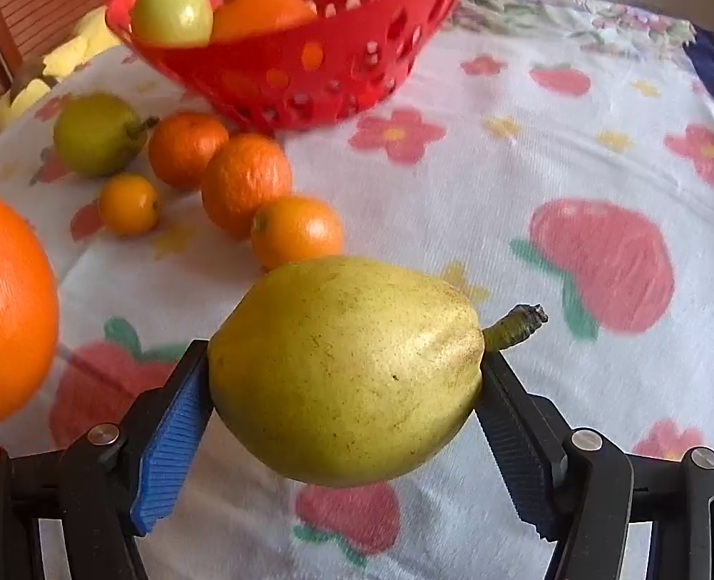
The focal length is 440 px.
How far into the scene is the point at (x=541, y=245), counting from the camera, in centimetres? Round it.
19 centimetres, roughly.
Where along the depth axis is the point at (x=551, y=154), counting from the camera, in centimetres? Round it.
Maybe 22 centimetres.
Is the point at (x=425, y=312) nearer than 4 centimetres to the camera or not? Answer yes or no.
No.
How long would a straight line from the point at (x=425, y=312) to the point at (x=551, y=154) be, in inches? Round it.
Around 7 inches.
